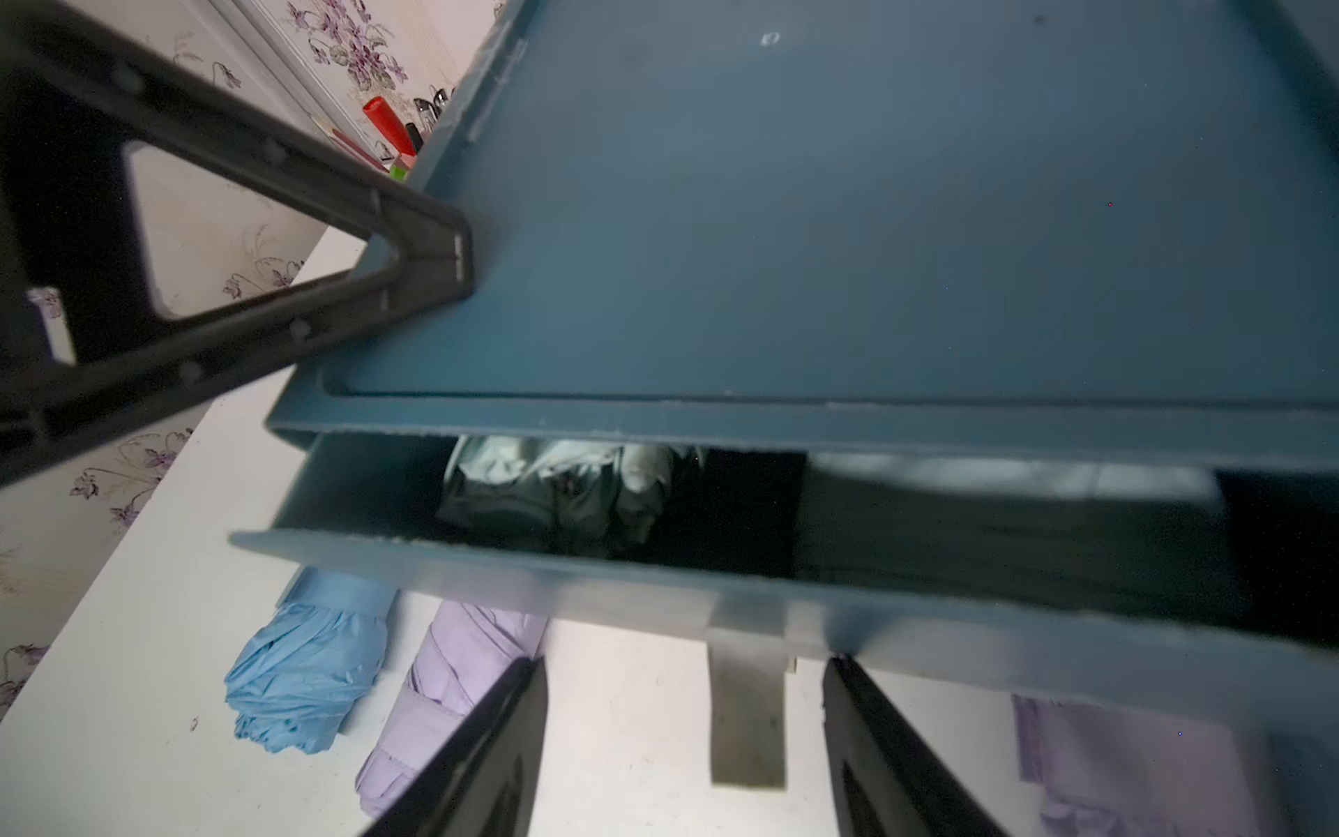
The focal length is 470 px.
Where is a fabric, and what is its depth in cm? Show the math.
Position in the image: (300, 675)
Opposite edges: (264, 627), (362, 696)
Span in the image = √((362 − 264)² + (696 − 627)²) = 120 px
Actual span ≈ 6.6 cm
Depth = focal length × actual span ÷ span in the image = 470 × 6.6 ÷ 120 = 25.9 cm
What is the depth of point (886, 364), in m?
0.070
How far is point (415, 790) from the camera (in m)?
0.062
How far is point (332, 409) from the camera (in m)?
0.089
